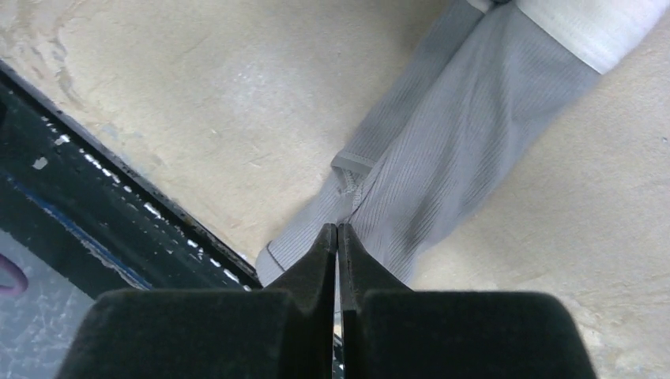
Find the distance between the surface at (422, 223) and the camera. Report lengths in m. About 0.187 metres
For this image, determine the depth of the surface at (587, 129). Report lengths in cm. About 17.2 centimetres
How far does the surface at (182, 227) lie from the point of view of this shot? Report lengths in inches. About 9.5 inches
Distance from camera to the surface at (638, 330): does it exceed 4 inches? Yes
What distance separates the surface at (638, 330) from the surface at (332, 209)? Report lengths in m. About 0.202 metres
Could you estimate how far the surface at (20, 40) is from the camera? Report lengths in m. About 0.211 metres
